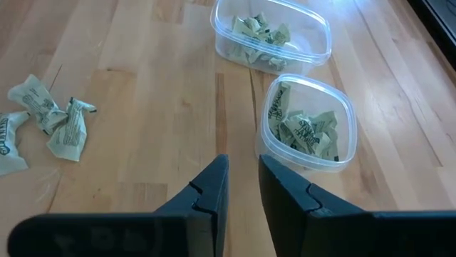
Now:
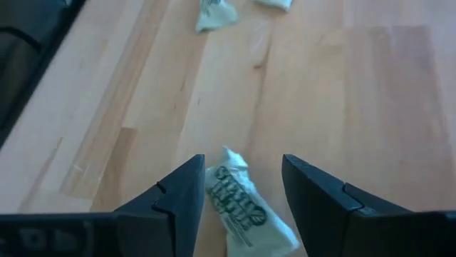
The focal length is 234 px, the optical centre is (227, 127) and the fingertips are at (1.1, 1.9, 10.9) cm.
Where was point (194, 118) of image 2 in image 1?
out of view
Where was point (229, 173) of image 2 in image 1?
out of view
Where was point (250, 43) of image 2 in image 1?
[37, 192]
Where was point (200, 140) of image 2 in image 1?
out of view
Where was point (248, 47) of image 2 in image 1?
[34, 197]
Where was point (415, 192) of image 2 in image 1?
out of view
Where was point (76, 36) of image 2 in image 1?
out of view
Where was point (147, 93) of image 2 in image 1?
out of view
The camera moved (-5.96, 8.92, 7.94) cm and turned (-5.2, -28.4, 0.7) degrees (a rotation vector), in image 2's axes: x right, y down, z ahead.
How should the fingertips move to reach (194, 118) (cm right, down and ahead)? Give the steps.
Same point in image 1: out of view, so can't triangulate
Estimated depth ≈ 14.1 cm
Right of the camera = (x - centre x) × depth / focal length = (194 - 227) × 14.1 / 234 = -2.0 cm
Down from the camera = (y - centre y) × depth / focal length = (118 - 127) × 14.1 / 234 = -0.5 cm
Offset = (right, down, depth) - fingertips = (-2.0, -0.5, 14.1) - (1.1, 1.9, 10.9) = (-3.1, -2.4, 3.2) cm
If I closed now, would that point be between the fingertips? no
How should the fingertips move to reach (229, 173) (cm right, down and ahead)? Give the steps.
Same point in image 1: out of view, so can't triangulate
Estimated depth ≈ 11.4 cm
Right of the camera = (x - centre x) × depth / focal length = (229 - 227) × 11.4 / 234 = 0.1 cm
Down from the camera = (y - centre y) × depth / focal length = (173 - 127) × 11.4 / 234 = 2.2 cm
Offset = (right, down, depth) - fingertips = (0.1, 2.2, 11.4) - (1.1, 1.9, 10.9) = (-1.0, 0.3, 0.5) cm
If I closed now, would that point be between the fingertips? yes
